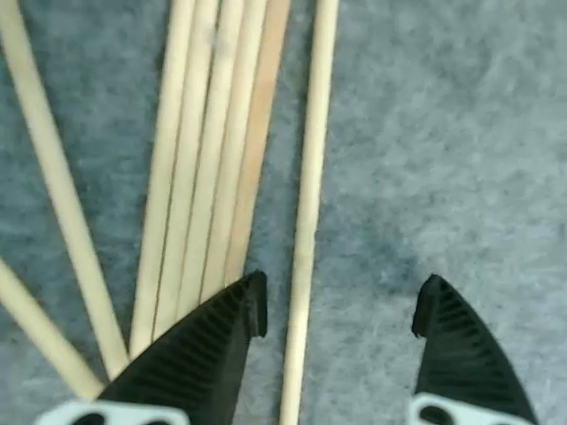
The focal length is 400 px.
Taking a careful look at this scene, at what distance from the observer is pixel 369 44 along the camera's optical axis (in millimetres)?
121

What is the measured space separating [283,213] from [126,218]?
49 mm

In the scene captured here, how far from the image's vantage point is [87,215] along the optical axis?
0.124 metres

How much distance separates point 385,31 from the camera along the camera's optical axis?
121 millimetres

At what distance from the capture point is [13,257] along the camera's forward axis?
0.123 metres

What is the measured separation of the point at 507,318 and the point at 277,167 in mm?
98

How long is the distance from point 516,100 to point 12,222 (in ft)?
0.531

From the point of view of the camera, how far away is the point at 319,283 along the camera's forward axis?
0.441 feet

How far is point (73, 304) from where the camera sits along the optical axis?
12.8cm

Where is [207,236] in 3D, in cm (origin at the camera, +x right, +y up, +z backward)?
(-2.7, -0.8, -12.7)

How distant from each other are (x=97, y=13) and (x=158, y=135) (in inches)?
1.46

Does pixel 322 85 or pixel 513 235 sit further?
pixel 513 235

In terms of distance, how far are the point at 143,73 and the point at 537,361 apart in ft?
0.551

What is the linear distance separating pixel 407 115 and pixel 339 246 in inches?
1.86

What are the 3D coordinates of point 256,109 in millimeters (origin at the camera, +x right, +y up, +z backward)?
(-11, 31, -120)

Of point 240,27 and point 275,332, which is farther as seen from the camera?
point 275,332

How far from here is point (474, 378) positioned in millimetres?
83

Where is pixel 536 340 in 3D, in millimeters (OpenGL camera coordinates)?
(89, -47, -147)

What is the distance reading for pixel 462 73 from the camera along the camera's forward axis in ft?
0.413

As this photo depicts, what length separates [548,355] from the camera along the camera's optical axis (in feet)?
0.486

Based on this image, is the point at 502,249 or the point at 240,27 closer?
the point at 240,27
